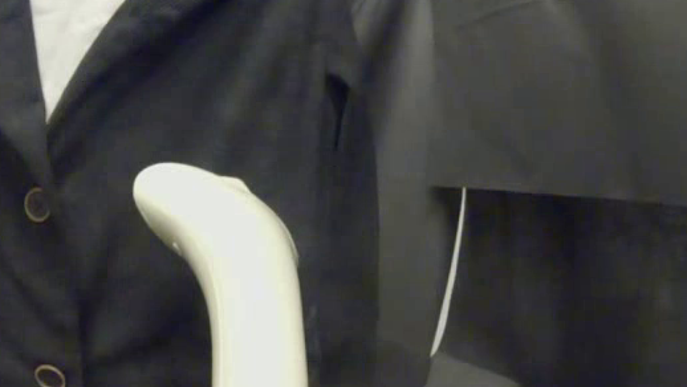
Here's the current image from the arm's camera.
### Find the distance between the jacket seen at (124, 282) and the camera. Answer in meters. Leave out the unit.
0.225

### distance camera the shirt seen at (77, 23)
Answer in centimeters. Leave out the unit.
23.8

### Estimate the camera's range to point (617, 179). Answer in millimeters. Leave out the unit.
488

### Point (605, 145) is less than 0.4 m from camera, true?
nope

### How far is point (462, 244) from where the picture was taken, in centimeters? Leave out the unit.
87.4

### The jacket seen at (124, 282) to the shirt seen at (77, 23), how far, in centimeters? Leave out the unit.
21.5

